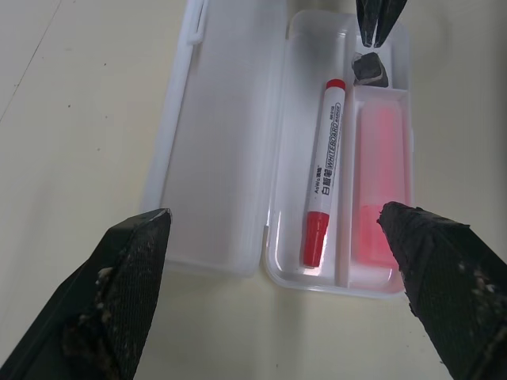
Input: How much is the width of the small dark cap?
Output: 2.0 centimeters
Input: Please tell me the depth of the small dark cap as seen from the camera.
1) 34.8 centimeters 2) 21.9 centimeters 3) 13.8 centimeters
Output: 2)
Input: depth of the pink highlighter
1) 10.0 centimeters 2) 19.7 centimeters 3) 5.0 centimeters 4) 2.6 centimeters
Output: 2)
